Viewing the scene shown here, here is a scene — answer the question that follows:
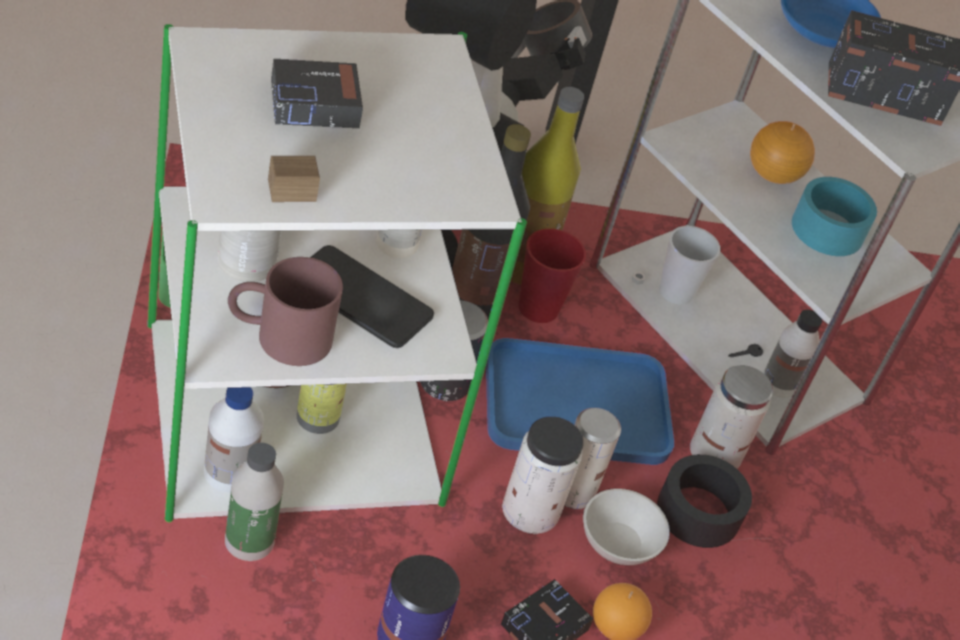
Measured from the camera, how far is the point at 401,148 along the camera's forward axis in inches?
62.45

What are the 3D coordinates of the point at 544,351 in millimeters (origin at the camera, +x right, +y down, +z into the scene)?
(84, 41, 2065)

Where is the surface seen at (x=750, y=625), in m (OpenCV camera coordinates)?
(0.313, 0.354, 1.834)

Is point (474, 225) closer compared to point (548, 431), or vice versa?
point (474, 225)

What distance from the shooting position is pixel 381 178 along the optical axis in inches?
61.01

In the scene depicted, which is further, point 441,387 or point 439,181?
point 441,387

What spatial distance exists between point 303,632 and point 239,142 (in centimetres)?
54.1

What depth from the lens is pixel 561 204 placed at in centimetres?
205.3

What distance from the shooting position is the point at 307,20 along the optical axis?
3.726 m

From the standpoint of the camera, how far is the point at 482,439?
195.0cm

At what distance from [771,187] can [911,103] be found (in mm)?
288

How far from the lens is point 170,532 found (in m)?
1.772

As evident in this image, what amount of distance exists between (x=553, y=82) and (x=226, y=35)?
0.586m

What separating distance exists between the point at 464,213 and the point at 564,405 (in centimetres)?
53.3

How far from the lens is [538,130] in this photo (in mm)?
3605

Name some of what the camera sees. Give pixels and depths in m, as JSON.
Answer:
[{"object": "bowl", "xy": [823, 17], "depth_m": 1.868}, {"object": "box", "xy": [547, 616], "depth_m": 1.758}]

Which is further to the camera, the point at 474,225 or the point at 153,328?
the point at 153,328

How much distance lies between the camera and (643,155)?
11.859 ft
